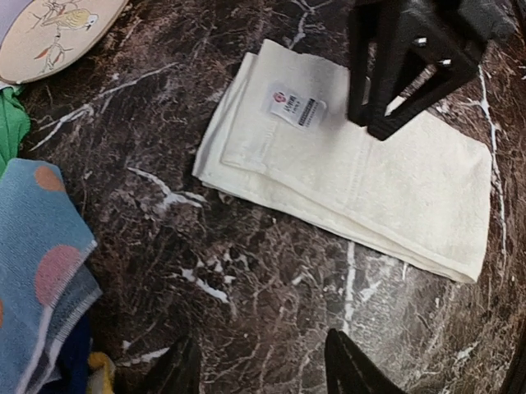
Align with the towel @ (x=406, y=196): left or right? From what I can see, right.
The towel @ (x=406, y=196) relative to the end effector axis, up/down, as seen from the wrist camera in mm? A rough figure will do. Around 10 millimeters up, I think.
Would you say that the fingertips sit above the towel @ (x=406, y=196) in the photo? No.
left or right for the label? From what I can see, right.
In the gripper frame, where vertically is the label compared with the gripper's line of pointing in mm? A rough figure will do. Go 63 millimeters up.
